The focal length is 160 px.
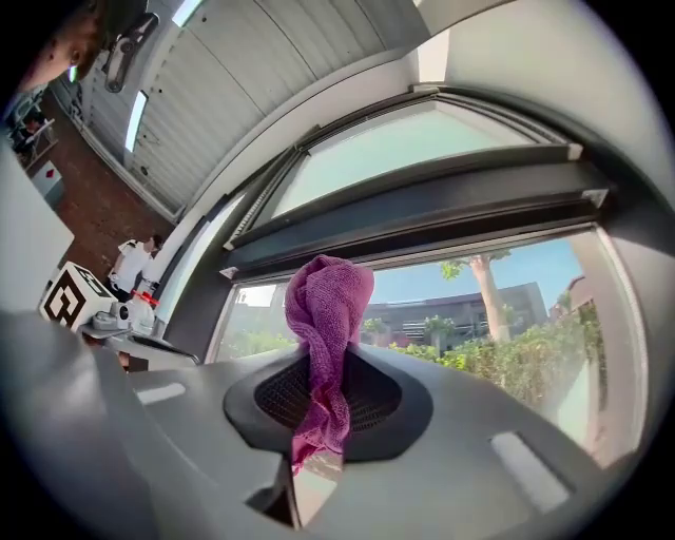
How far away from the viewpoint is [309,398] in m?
0.086

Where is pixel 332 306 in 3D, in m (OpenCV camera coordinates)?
(-0.001, 0.025, 0.099)

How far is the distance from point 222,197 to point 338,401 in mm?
2741

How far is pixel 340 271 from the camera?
10.9 centimetres

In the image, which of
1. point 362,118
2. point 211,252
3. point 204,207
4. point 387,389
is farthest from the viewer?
point 204,207

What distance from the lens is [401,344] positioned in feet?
0.750

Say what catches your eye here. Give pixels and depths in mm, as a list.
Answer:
- cloth [326,317]: 97 mm

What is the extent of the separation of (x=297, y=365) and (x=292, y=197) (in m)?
0.606

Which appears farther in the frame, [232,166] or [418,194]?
[232,166]

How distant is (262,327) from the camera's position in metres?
0.371

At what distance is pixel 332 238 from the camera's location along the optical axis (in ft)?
0.875

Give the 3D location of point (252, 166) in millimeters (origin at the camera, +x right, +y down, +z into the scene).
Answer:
(-1014, -1245, 1659)

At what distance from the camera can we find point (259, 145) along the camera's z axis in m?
1.444

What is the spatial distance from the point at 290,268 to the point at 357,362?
287 mm

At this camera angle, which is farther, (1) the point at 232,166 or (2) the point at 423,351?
(1) the point at 232,166

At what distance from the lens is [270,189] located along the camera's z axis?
58.7cm

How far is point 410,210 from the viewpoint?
0.203m

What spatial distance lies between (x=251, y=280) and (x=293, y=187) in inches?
17.58
